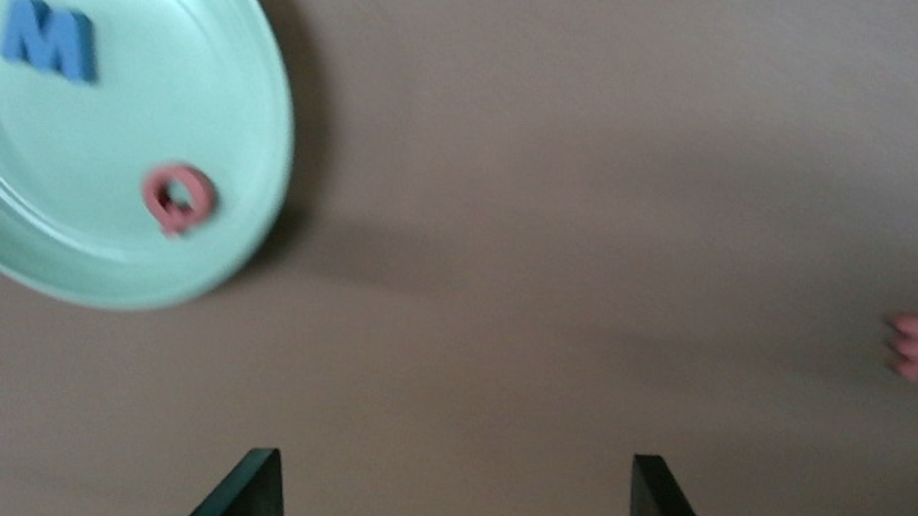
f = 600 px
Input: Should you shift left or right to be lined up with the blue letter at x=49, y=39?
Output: Left.
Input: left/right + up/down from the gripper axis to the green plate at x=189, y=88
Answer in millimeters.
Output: Left by 133 mm, up by 132 mm.
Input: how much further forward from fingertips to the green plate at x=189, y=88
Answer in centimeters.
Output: 12.4 cm.
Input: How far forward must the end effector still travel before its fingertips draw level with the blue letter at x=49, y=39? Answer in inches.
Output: 4.5 in.
